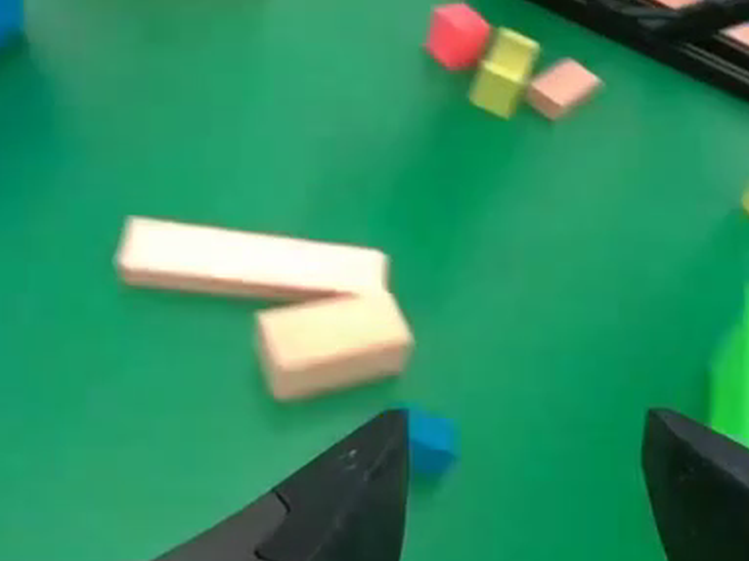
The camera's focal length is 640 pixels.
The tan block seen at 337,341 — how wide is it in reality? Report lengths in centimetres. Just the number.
3.9
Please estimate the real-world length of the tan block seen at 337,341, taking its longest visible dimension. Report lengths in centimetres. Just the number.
6.4
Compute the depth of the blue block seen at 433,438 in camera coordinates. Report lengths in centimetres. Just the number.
26.4
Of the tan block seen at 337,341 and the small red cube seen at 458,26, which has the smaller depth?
tan block
